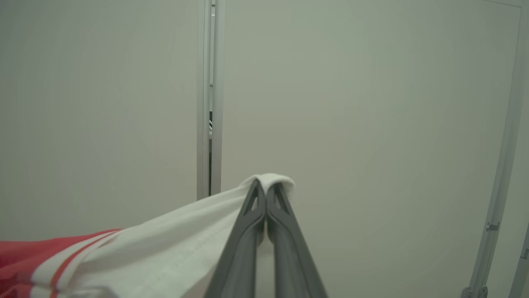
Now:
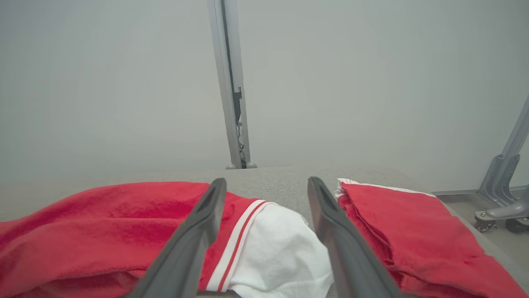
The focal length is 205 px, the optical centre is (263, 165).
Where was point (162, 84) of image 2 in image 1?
[139, 206]
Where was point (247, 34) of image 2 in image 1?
[226, 173]
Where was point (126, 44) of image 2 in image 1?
[113, 170]
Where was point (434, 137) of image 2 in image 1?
[401, 270]
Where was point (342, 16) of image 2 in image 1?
[308, 166]
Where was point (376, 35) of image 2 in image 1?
[338, 181]
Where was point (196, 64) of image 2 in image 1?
[175, 192]
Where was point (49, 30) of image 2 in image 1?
[44, 148]
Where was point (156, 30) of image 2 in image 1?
[145, 161]
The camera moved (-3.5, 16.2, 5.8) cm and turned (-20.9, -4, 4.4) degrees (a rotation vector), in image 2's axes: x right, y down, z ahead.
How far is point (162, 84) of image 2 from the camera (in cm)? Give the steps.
Same point in image 1: (139, 206)
Lens distortion: small
With the camera's turn undone = (139, 206) rotated by (20.9, 4, -4.4) degrees = (160, 139)
Disparity in y = 139 - 84 = 55 px
Pixels from centre = 139 - 165 = -26 px
Depth = (focal length * move down - pixels from centre * move ahead) / disparity = (205 * 16.2 - (-26) * 5.8) / 55 = (3321 - (-150.8)) / 55 = 3471.8 / 55 = 63.1 cm
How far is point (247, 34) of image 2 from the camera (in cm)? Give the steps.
Same point in image 1: (226, 173)
Lens distortion: small
With the camera's turn undone = (226, 173) rotated by (20.9, 4, -4.4) degrees = (237, 99)
Disparity in y = 99 - 34 = 65 px
Pixels from centre = 99 - 165 = -66 px
Depth = (focal length * move down - pixels from centre * move ahead) / disparity = (205 * 16.2 - (-66) * 5.8) / 65 = (3321 - (-382.8)) / 65 = 3703.8 / 65 = 57.0 cm
